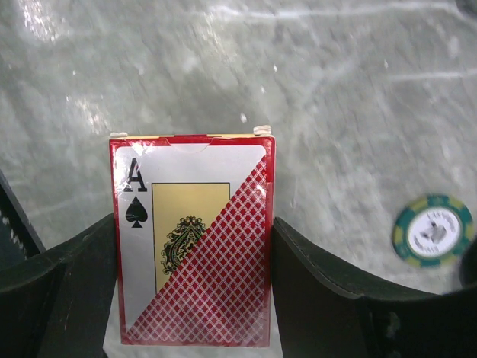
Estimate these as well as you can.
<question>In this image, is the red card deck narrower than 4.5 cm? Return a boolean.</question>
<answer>False</answer>
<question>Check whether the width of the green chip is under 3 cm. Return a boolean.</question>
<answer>False</answer>
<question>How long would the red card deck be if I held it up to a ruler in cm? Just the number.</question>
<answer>8.6</answer>
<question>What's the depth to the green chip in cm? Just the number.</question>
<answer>16.8</answer>
